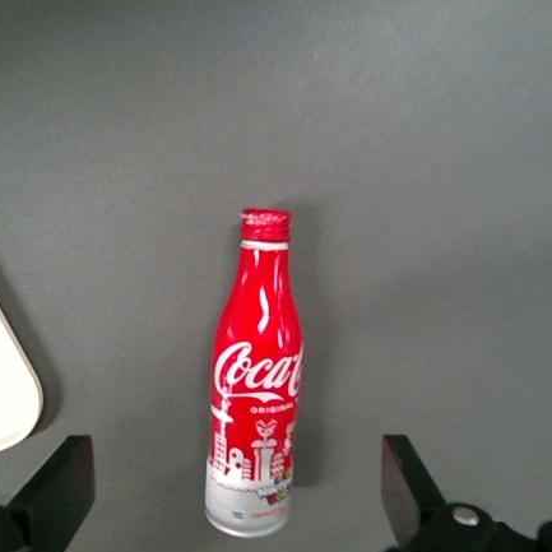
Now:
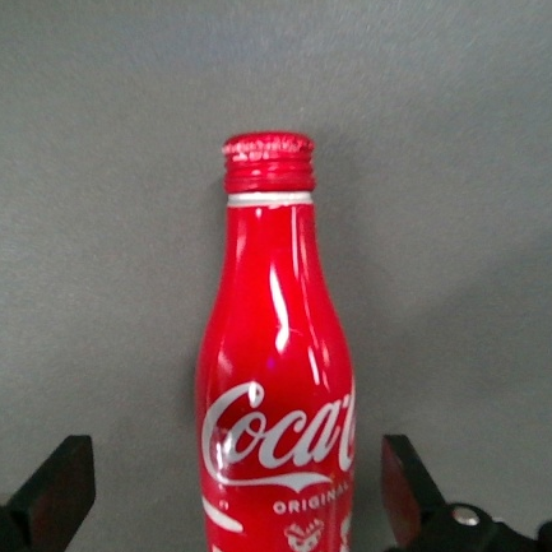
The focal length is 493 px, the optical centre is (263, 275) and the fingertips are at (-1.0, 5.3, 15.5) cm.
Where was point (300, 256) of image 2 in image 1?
[278, 280]
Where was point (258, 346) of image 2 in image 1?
[250, 325]
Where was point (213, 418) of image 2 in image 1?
[222, 360]
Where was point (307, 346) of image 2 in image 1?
[277, 328]
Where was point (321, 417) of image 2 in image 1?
[280, 364]
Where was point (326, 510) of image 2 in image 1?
[279, 415]
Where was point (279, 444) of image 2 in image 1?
[257, 375]
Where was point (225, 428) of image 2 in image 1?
[228, 366]
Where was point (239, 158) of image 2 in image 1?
[249, 222]
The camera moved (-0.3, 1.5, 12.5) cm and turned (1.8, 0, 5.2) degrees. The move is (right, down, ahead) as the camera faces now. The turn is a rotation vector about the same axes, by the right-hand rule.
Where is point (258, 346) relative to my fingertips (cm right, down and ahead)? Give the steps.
Match in image 1: (250, 325)
Lens distortion: small
With the camera's turn undone = (250, 325) rotated by (-1.8, 0, -5.2) degrees = (255, 342)
Shift in y = 342 − 346 = -4 px, too small to triangulate
Depth by eye ≈ 14.0 cm
Right of the camera = (x − centre x) × depth ÷ focal length = (258 − 263) × 14.0 ÷ 493 = -0.1 cm
Down from the camera = (y − centre y) × depth ÷ focal length = (346 − 275) × 14.0 ÷ 493 = 2.0 cm
Offset = (right, down, depth) − fingertips = (-0.1, 2.0, 14.0) − (-1.0, 5.3, 15.5) = (0.9, -3.3, -1.5) cm
Would closing now pinch that exact spot? no
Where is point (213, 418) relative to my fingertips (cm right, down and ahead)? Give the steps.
Match in image 1: (222, 360)
Lens distortion: small
With the camera's turn undone = (222, 360) rotated by (-1.8, 0, -5.2) degrees = (230, 379)
Shift in y = 379 − 418 = -39 px
Pixels from centre = 379 − 275 = 104 px
Depth = (focal length × move down − pixels from centre × move ahead) ÷ shift = (493 × 1.5 − 104 × 12.5) ÷ (-39) = (739.5 − 1300) ÷ (-39) = -560.5 ÷ (-39) = 14.4 cm
Right of the camera = (x − centre x) × depth ÷ focal length = (213 − 263) × 14.4 ÷ 493 = -1.5 cm
Down from the camera = (y − centre y) × depth ÷ focal length = (418 − 275) × 14.4 ÷ 493 = 4.2 cm
Offset = (right, down, depth) − fingertips = (-1.5, 4.2, 14.4) − (-1.0, 5.3, 15.5) = (-0.5, -1.1, -1.1) cm
Would closing now pinch that exact spot? maybe
